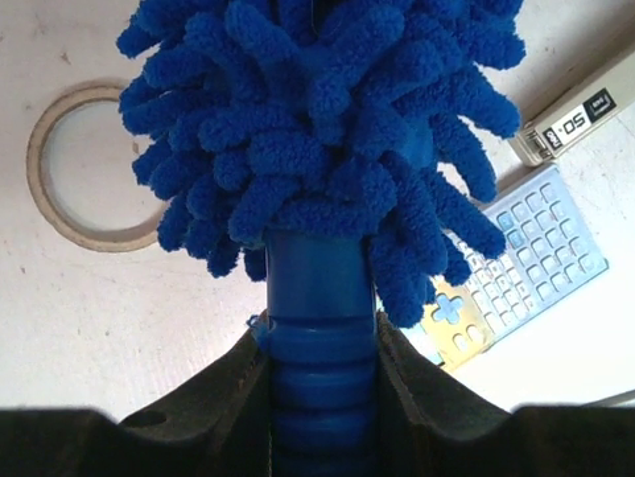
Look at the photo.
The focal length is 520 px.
front-most of the spot at pixel <523, 292>, the spot at pixel <374, 198>:
spot at pixel <374, 198>
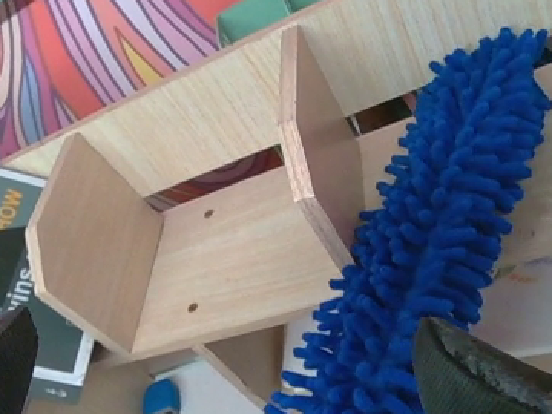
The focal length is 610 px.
front-most of the spot at pixel <26, 233>, the spot at pixel <186, 11>:
spot at pixel <26, 233>
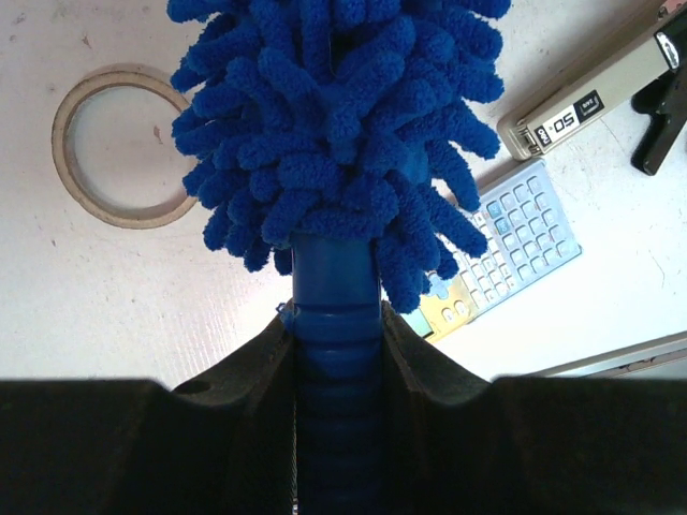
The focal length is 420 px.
front-most of the spot at pixel <396, 449>, the spot at pixel <622, 129>:
spot at pixel <396, 449>
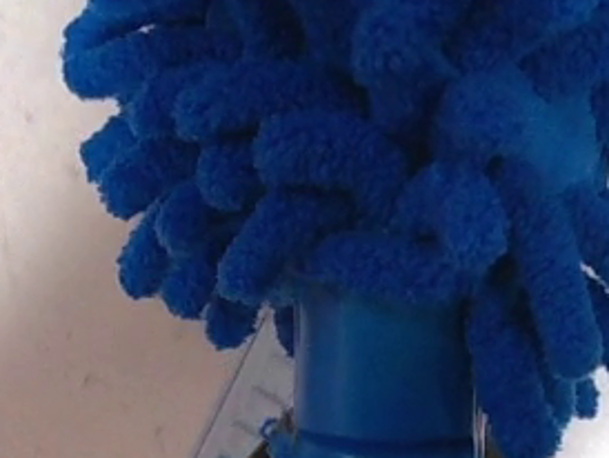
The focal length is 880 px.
front-most of the spot at pixel <14, 141>, the spot at pixel <458, 272>:
spot at pixel <458, 272>
